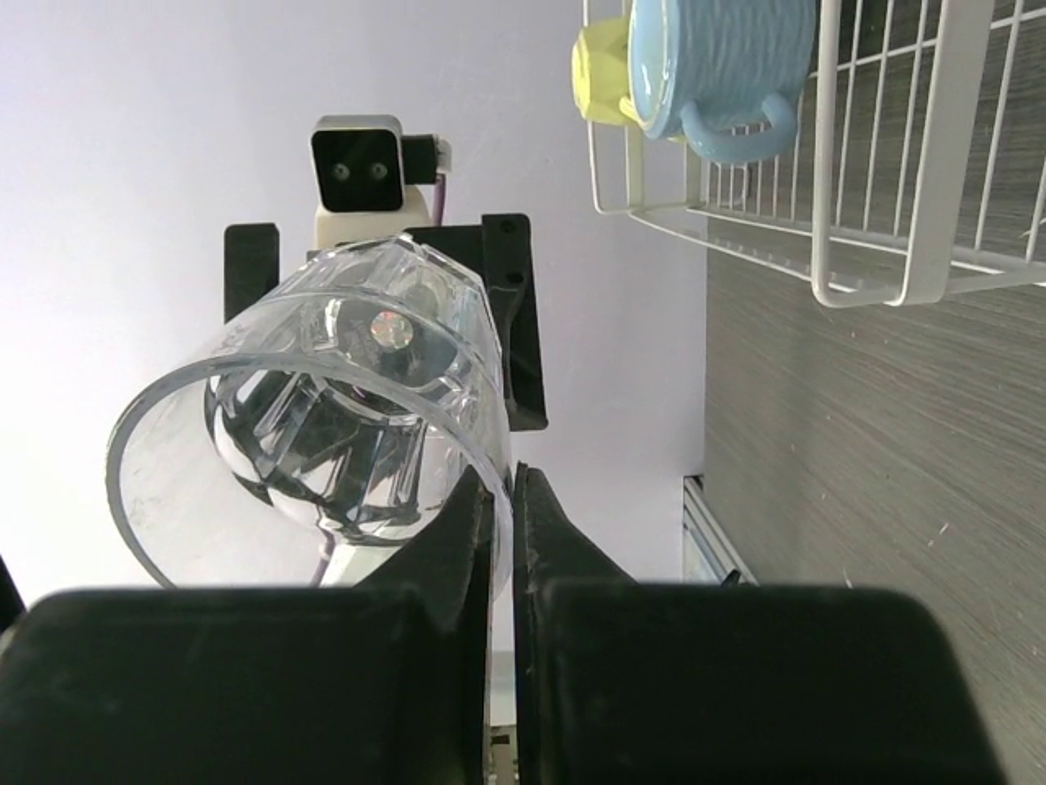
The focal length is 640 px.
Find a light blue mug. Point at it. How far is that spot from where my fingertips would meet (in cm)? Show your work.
Where the fingertips would meet: pixel (504, 476), depth ~ 14.9 cm
Light blue mug: pixel (716, 66), depth ~ 35.7 cm
Ahead = object depth - fingertip depth = 35.7 - 14.9 = 20.8 cm
Right of the fingertips ~ 11.6 cm
Down from the fingertips ~ -20.5 cm
Straight-line distance = sqrt(ahead**2 + right**2 + down**2) = sqrt(20.8**2 + 11.6**2 + (-20.5)**2) = 31.4 cm
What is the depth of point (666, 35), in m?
0.36
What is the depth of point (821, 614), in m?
0.03
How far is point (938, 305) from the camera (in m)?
0.35
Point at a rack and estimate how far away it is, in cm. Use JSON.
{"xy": [870, 213], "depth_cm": 40.0}
